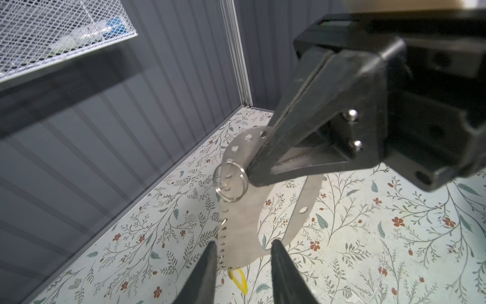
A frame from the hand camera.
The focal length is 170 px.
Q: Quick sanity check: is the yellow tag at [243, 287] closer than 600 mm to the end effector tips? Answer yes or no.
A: Yes
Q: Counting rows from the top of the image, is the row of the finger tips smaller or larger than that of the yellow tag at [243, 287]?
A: Smaller
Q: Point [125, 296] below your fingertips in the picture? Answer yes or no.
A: Yes
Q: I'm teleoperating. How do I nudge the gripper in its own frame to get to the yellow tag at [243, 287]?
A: Right by 3 mm, then down by 253 mm, then forward by 111 mm
